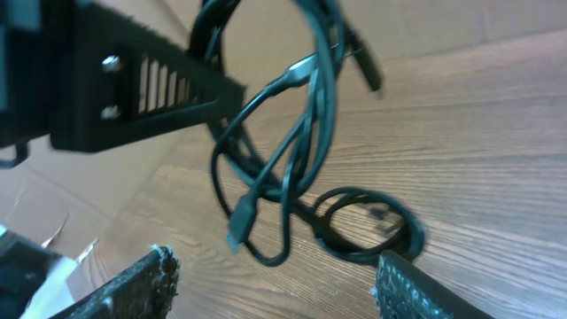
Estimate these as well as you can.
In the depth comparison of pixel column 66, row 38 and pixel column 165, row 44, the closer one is pixel column 66, row 38.
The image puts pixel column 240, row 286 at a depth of 18.2 inches.
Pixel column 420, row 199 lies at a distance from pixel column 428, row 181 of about 1.3 inches.
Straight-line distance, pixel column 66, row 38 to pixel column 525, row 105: 20.3 inches.
